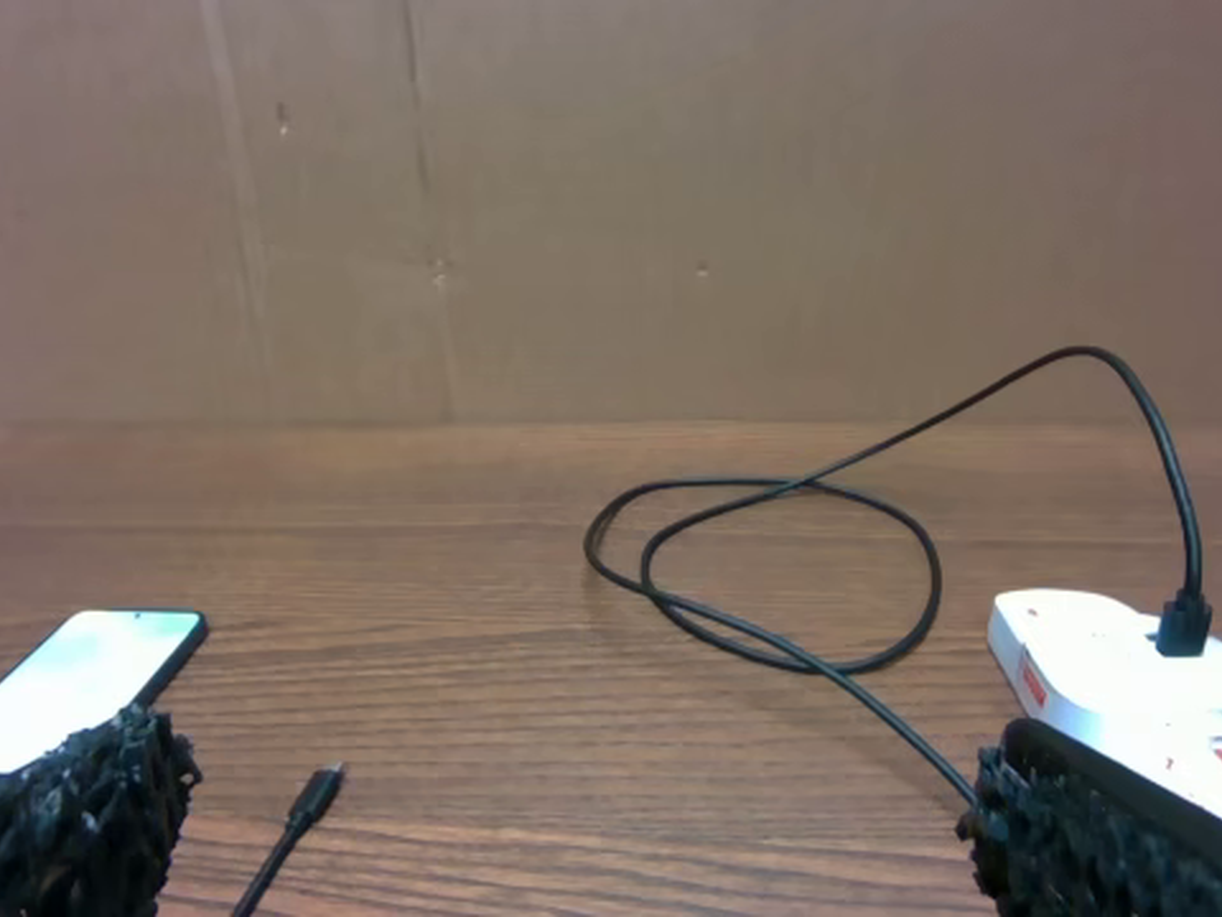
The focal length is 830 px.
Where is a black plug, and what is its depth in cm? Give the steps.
Location: (1187, 620)
Endpoints: (1178, 656), (1190, 593)
Size in pixels = sqrt((1190 - 1178)**2 + (656 - 593)**2) = 64 px
Physical size ~ 2.2 cm
Distance from the camera = focal length * physical size / size in pixels = 830 * 2.2 / 64 = 28.5 cm
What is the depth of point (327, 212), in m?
0.586
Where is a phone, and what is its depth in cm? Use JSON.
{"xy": [105, 663], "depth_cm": 38.7}
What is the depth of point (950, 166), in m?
0.529
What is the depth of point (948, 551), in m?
0.445
